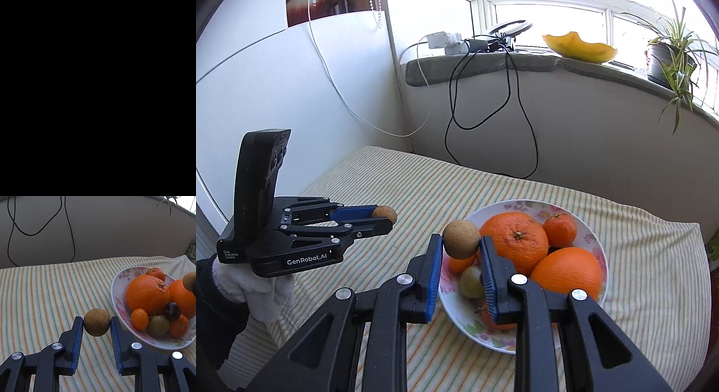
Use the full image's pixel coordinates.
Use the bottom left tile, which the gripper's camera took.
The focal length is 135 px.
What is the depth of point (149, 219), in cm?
48.8
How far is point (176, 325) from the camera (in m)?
0.159
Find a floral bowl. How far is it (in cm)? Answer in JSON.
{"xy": [116, 291], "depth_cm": 20.9}
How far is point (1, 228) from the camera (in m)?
0.314
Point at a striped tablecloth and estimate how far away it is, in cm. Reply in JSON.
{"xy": [11, 307], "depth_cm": 18.2}
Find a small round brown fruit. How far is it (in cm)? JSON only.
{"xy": [96, 322], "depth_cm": 11.0}
